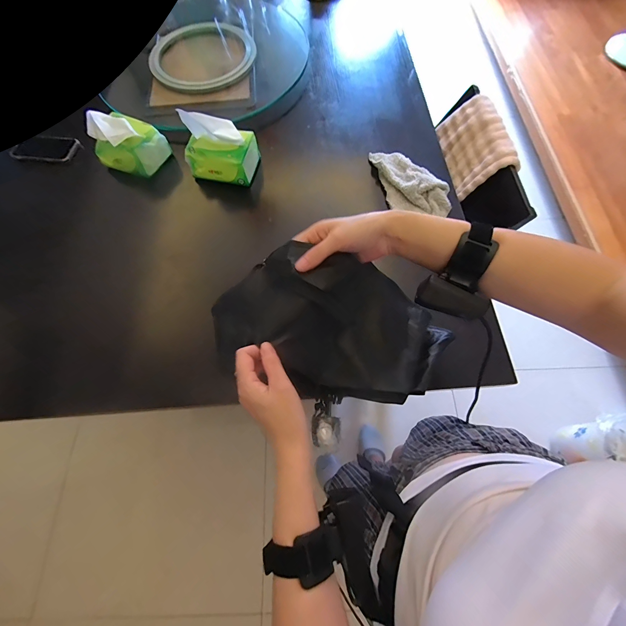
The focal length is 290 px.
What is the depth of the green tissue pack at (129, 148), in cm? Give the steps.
Edge pixels: (86, 126), (172, 154)
Actual size ~ 19.6 cm
Apparent size = sqrt((172 - 86)**2 + (154 - 126)**2) = 90 px
Depth = focal length * actual size / apparent size = 290 * 19.6 / 90 = 63.2 cm
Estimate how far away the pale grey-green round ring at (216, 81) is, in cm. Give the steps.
Edge pixels: (148, 67), (256, 45)
Actual size ~ 29.8 cm
Apparent size = sqrt((256 - 148)**2 + (67 - 45)**2) = 110 px
Depth = focal length * actual size / apparent size = 290 * 29.8 / 110 = 78.6 cm
